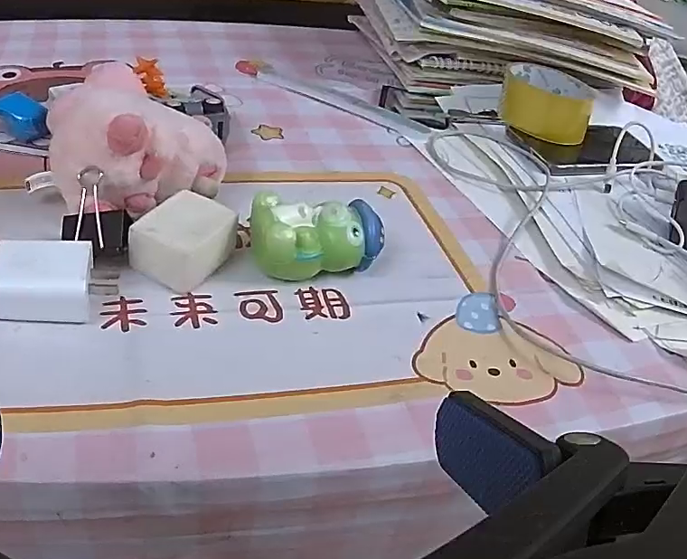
Prompt: Is point 296,75 further back in the scene than point 69,251?
Response: Yes.

Prompt: Point 226,213 is how far from the camera?
Response: Roughly 0.374 meters.

Prompt: Find the depth of point 114,202.
Response: Approximately 0.365 meters.

Prompt: Report the point-to-point distance between point 635,248 and point 69,251.
Response: Best guess: 0.383 meters.

Prompt: Tell which is farther away: point 440,109 or point 74,115.
Response: Point 440,109, it's more distant.

Prompt: Less than 0.2 meters between the lens and point 635,248?
Response: No.

